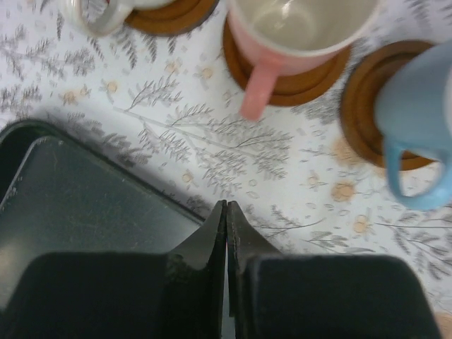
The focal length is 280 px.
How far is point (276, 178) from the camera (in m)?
0.257
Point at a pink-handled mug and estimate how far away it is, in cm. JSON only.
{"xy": [286, 37], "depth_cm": 23.4}
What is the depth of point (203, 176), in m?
0.259
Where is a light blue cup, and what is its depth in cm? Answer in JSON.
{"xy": [413, 104], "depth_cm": 16.9}
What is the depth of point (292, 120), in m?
0.249
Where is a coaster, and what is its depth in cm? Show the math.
Pixel: (377, 68)
Opposite edges: (355, 150), (398, 42)
Size in the image = sqrt((398 - 355)^2 + (150 - 42)^2) = 116 px
True size: about 9.6 cm
Distance = focal length * true size / size in the image = 280 * 9.6 / 116 = 23.2 cm
